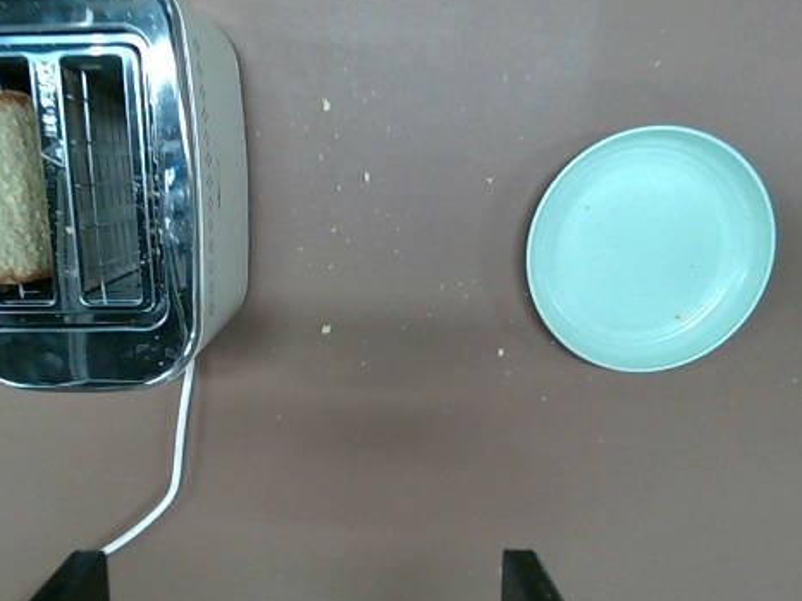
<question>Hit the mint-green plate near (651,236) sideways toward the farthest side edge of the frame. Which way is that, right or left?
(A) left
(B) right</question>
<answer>A</answer>
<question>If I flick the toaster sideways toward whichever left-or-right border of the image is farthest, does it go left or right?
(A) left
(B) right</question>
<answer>B</answer>
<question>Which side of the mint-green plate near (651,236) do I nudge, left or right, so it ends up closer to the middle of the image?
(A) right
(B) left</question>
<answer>A</answer>
